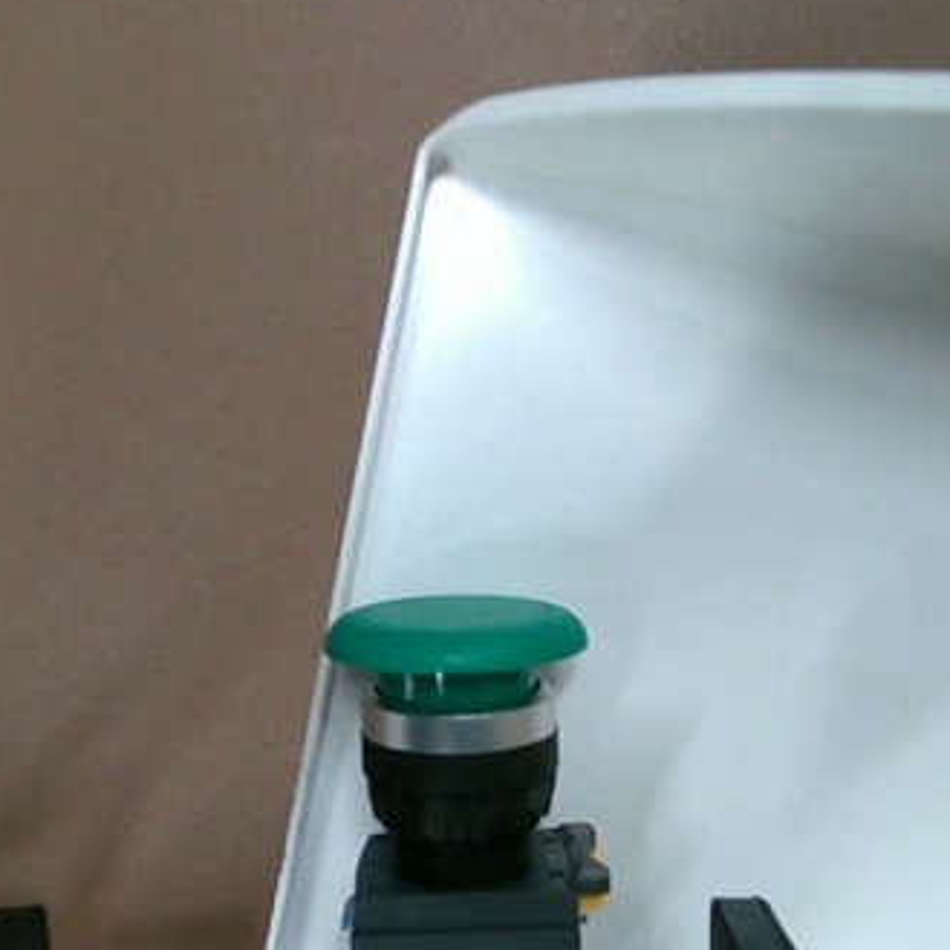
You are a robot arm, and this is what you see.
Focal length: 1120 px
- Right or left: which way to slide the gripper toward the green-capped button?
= right
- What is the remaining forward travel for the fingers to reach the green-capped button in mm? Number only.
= 10
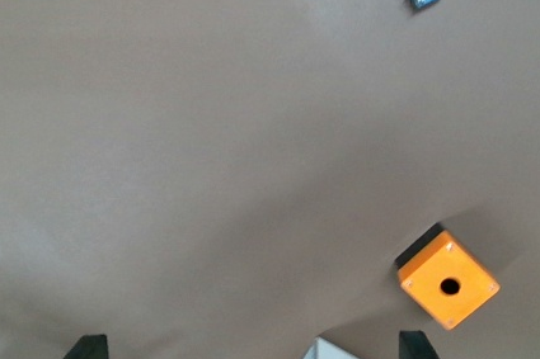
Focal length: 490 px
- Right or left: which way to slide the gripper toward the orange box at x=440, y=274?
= right
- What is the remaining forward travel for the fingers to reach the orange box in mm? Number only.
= 346
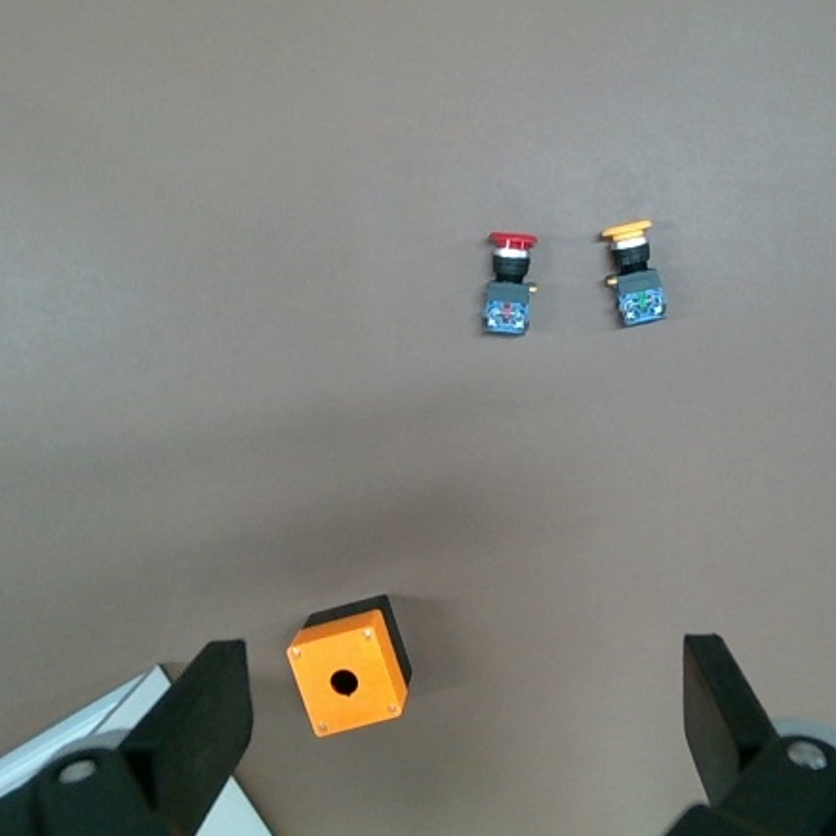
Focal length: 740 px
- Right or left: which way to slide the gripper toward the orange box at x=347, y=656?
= left
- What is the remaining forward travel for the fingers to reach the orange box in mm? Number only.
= 385
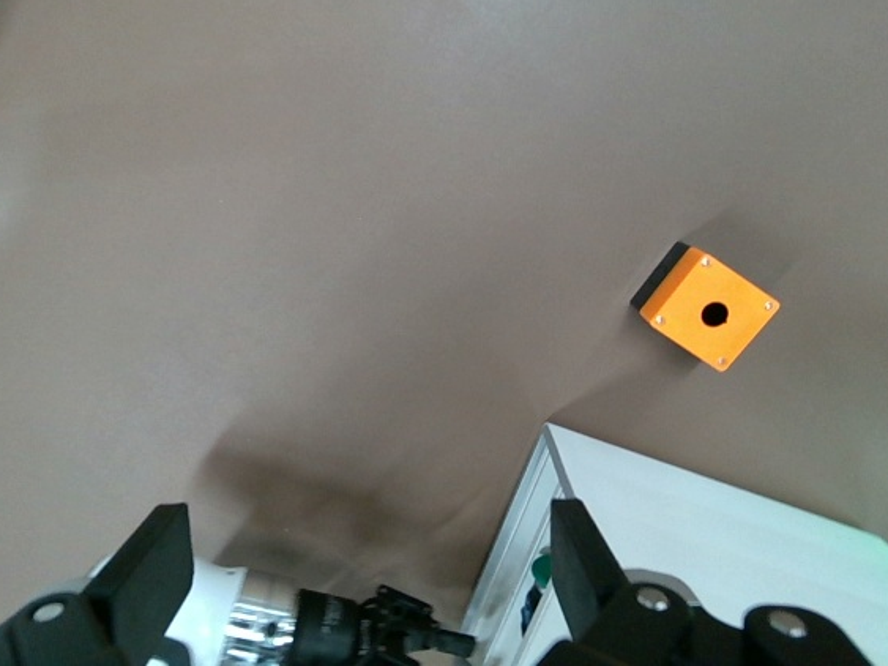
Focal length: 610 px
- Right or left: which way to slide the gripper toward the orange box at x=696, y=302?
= right
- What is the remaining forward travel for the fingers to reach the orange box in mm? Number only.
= 327
